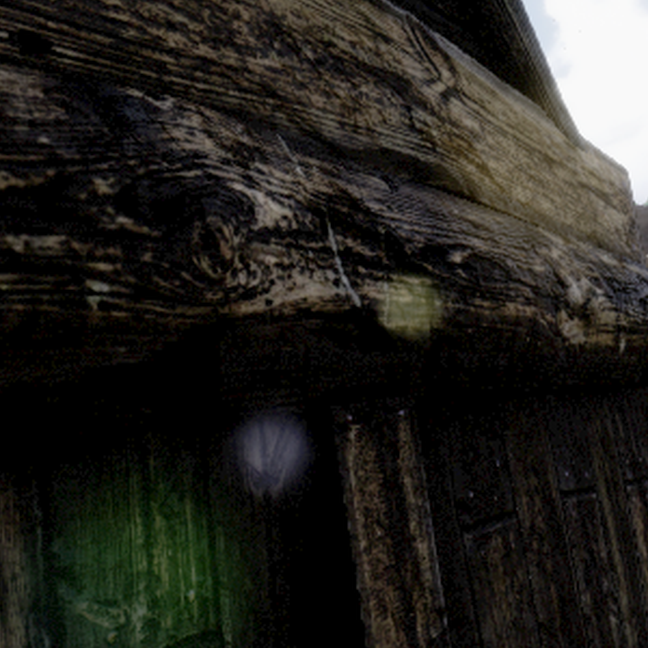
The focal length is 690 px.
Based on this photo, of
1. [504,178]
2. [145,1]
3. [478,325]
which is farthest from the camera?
[504,178]

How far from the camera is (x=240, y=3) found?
1.20 metres

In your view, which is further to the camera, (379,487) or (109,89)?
(379,487)

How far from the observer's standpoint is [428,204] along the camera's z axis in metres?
1.44

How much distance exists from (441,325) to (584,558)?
3.34ft

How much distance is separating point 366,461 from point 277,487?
0.18 meters

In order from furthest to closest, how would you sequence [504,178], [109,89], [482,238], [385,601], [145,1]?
[504,178] → [482,238] → [385,601] → [145,1] → [109,89]

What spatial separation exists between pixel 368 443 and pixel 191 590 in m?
0.40

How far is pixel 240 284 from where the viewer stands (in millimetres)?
948

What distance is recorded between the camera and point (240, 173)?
1.01m

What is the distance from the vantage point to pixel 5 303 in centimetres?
74

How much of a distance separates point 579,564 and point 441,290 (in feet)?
3.44

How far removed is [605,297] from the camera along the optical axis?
199 centimetres

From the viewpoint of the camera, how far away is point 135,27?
3.43 ft

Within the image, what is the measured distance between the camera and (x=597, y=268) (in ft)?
6.67

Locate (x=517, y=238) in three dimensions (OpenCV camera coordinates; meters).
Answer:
(0.48, -0.21, 1.70)

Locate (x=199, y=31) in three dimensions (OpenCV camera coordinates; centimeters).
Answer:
(-19, -46, 112)

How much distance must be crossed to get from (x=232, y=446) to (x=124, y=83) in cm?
55

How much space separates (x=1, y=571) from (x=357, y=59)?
1117 millimetres

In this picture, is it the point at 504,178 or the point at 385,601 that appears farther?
the point at 504,178

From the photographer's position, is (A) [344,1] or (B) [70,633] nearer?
(B) [70,633]

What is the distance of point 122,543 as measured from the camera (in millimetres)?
919

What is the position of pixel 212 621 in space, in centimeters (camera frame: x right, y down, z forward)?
(-16, 44, 100)
